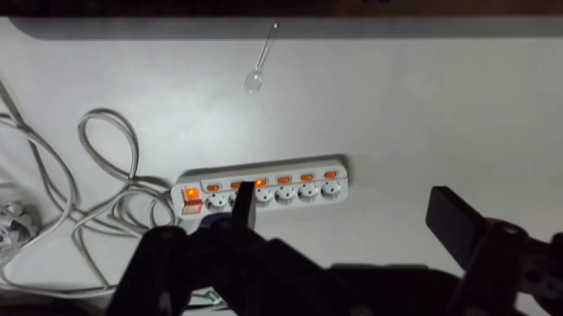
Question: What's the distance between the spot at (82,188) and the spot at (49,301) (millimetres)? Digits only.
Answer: 292

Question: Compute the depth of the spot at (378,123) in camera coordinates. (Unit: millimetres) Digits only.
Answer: 584

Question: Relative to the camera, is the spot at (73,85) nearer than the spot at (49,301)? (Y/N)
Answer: Y

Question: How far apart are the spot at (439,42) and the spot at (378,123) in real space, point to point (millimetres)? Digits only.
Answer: 164

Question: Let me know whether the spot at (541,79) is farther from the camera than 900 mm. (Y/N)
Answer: N

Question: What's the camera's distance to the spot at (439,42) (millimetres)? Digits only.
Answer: 538

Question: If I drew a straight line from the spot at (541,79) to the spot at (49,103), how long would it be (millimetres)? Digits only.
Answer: 851

